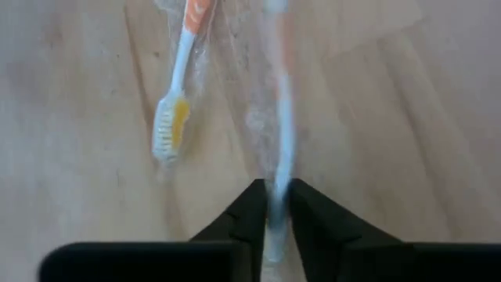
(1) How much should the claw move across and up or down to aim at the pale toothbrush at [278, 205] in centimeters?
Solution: 0.0 centimetres right / 0.2 centimetres down.
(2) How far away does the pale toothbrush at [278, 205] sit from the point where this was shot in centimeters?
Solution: Approximately 10.1 centimetres.
